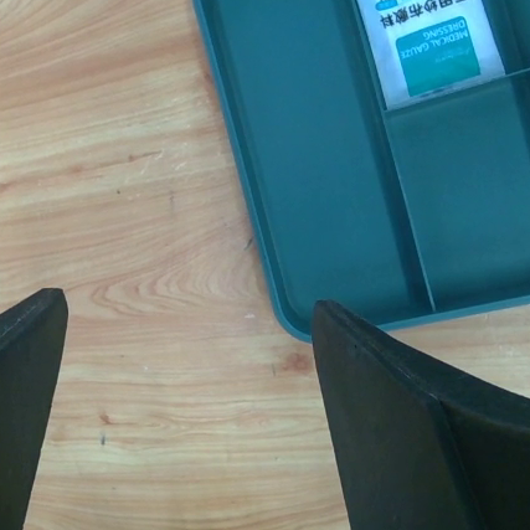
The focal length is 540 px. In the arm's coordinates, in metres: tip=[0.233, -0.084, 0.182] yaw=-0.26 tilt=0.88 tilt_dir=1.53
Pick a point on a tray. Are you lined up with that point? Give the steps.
Tray: pixel (422, 212)
Going straight down, the gripper lands at: (260, 271)
Gap right in the picture ≈ 0.083 m
Gap up in the picture ≈ 0.033 m
Picture right, in the arm's axes = (cos(yaw), sin(yaw)) = (cos(-0.26), sin(-0.26)) = (0.966, -0.257)
Picture up, in the arm's axes = (-sin(yaw), cos(yaw)) = (0.257, 0.966)
Move = gap right × picture right + gap up × picture up = 0.083 × (0.966, -0.257) + 0.033 × (0.257, 0.966) = (0.089, 0.011) m
New position = tip + move = (0.233, -0.084) + (0.089, 0.011) = (0.322, -0.073) m
Length of the move = √(0.089² + 0.011²) = 0.090 m
Lined up (within 0.02 m)? 0.090 ≥ 0.02, so no
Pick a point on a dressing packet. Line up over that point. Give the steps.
Dressing packet: pixel (430, 35)
Going straight down, the gripper lands at: (260, 271)
Gap right in the picture ≈ 0.084 m
Gap up in the picture ≈ 0.125 m
Picture right, in the arm's axes = (cos(yaw), sin(yaw)) = (cos(-0.26), sin(-0.26)) = (0.966, -0.257)
Picture up, in the arm's axes = (-sin(yaw), cos(yaw)) = (0.257, 0.966)
Move = gap right × picture right + gap up × picture up = 0.084 × (0.966, -0.257) + 0.125 × (0.257, 0.966) = (0.113, 0.099) m
New position = tip + move = (0.233, -0.084) + (0.113, 0.099) = (0.346, 0.015) m
Length of the move = √(0.113² + 0.099²) = 0.150 m
Lined up already (within 0.02 m)? 0.150 ≥ 0.02, so no
